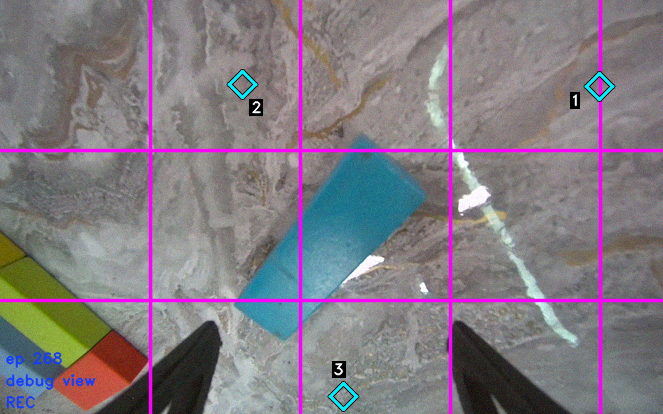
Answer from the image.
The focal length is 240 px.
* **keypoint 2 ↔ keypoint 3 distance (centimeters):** 16.4
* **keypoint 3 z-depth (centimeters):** 14.4
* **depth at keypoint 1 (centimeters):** 7.3
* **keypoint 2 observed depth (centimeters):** 8.7
